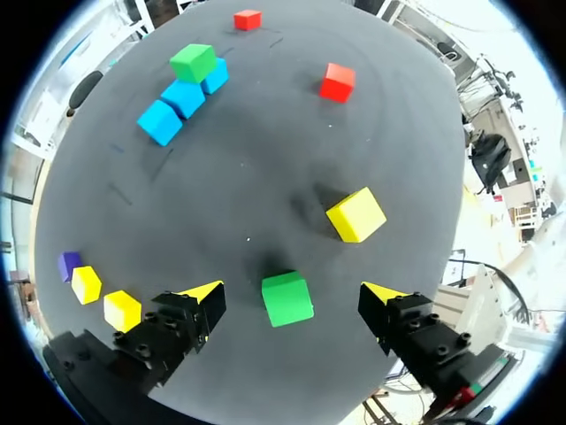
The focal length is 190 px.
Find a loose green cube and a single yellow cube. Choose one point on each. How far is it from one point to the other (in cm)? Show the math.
Loose green cube: at (287, 298), depth: about 11.3 cm
Single yellow cube: at (356, 215), depth: about 12.4 cm
Gap in the image plane: about 7.2 cm
Depth gap = 12.4 - 11.3 = 1.1 cm
Distance = sqrt(gap in the image plane^2 + depth gap^2) = sqrt(7.2^2 + 1.1^2) = 7.3 cm
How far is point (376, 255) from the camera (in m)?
0.156
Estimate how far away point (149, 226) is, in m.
0.132
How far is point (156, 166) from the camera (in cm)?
13.8
